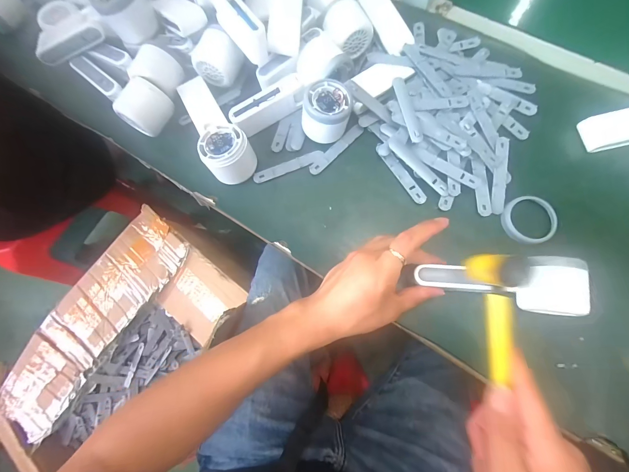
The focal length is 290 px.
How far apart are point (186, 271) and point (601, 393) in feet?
2.056

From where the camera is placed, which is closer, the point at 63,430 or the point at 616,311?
the point at 616,311

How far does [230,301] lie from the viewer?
1.825 ft

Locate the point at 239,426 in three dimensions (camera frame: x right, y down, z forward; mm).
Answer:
(-107, 272, 415)

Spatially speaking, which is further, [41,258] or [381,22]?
[41,258]

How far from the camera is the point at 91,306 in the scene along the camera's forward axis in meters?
0.588

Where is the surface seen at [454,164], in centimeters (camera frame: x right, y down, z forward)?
(17.0, -8.7, 35.5)

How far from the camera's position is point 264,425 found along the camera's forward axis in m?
0.412

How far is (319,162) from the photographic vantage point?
0.376m

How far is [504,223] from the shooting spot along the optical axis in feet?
1.126

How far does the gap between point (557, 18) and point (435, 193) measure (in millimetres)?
1251

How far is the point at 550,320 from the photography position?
1.051ft

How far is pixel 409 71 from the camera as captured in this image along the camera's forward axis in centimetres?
38.0

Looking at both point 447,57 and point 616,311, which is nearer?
point 616,311

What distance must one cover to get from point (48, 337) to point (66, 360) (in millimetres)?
59

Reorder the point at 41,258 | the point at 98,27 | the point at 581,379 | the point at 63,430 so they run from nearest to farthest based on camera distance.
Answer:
the point at 581,379 → the point at 98,27 → the point at 63,430 → the point at 41,258

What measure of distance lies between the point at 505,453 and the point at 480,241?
0.690 feet

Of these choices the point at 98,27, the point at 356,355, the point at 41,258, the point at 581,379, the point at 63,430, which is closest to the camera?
the point at 581,379

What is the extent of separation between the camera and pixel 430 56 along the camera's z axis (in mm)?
385

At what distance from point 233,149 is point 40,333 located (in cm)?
58.9

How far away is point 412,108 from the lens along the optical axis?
360 millimetres

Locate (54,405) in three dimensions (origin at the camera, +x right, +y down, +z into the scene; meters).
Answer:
(-0.486, 0.318, 0.544)

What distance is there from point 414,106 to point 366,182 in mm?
111
